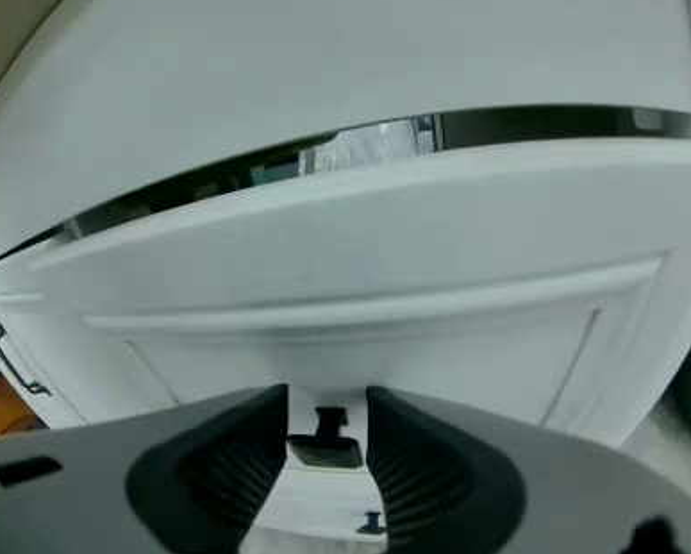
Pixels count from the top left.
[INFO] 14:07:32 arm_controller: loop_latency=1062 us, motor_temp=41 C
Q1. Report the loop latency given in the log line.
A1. 1062 us

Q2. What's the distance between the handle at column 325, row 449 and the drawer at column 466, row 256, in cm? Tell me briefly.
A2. 10.2 cm

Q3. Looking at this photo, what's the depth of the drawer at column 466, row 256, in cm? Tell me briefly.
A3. I'd say 7.7 cm.

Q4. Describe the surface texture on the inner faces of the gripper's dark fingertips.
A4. ridged, with parallel ribs

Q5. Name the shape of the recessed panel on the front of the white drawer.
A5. rectangular

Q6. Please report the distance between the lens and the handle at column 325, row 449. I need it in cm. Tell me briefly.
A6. 11.3 cm from the camera.

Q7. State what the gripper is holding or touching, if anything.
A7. The gripper isn't clearly holding anything; its open fingers are on either side of a dark knob.

